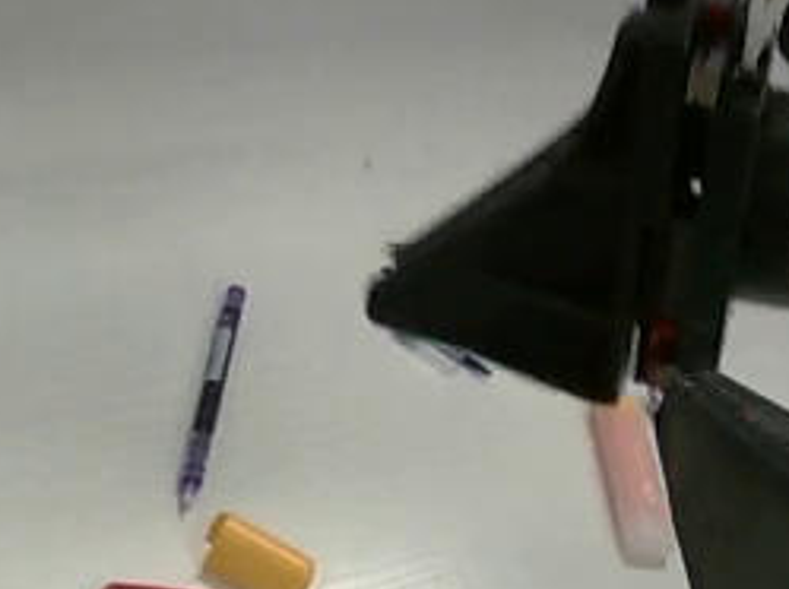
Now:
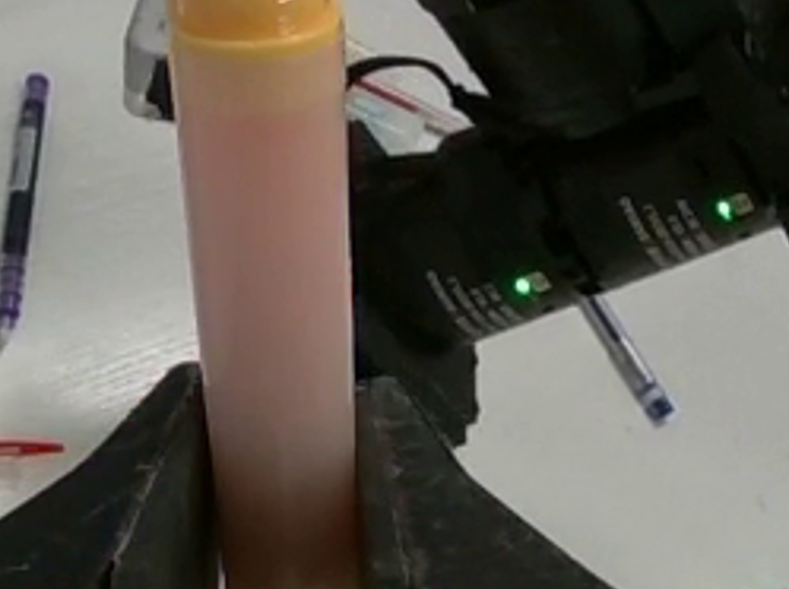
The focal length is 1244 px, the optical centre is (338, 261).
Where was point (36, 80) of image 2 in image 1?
[235, 291]
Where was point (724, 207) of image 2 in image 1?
moved
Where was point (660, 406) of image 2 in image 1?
out of view
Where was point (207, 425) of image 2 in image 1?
on the gripper
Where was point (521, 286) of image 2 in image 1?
moved
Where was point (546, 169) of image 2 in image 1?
moved
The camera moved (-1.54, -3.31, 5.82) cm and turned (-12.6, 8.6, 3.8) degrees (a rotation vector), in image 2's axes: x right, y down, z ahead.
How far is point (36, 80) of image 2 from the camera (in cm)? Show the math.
In image 1: (235, 291)
Lens distortion: small
With the camera's turn undone = (235, 291) rotated by (12.6, -8.6, -3.8) degrees = (32, 25)
Parallax in y = 25 - 80 = -55 px
Pixels from centre = 25 - 261 = -236 px
Depth = (focal length * move down - pixels from centre * move ahead) / parallax = (1244 * (-3.31) - (-236) * 5.82) / (-55) = (-4117.64 - (-1373.52)) / (-55) = -2744.12 / (-55) = 49.9 cm
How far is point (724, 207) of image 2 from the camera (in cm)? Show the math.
In image 1: it moved, so can't triangulate
Depth: about 30.7 cm
